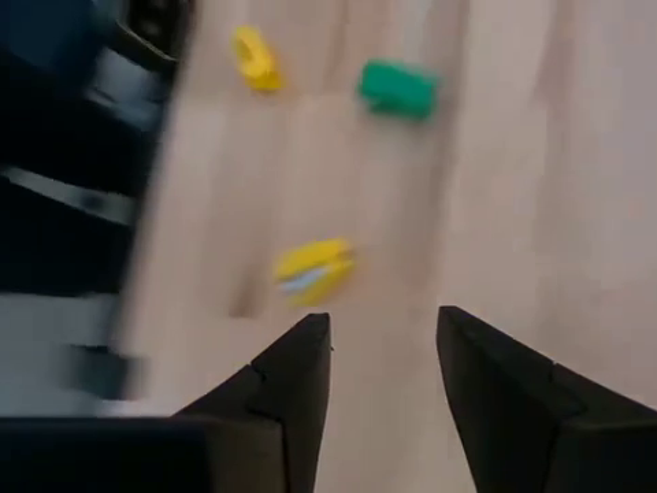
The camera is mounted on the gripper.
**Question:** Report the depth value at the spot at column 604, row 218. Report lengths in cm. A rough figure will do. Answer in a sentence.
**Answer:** The camera sees the spot at column 604, row 218 at a depth of 19 cm.

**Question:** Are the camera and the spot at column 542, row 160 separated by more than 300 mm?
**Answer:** no

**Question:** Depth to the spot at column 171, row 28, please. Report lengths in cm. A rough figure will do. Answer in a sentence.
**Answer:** The z-distance from the camera to the spot at column 171, row 28 is 28 cm.

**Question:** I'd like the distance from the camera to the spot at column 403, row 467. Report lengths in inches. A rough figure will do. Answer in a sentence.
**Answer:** The camera sees the spot at column 403, row 467 at a depth of 8 in.

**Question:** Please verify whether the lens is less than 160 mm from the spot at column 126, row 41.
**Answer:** no

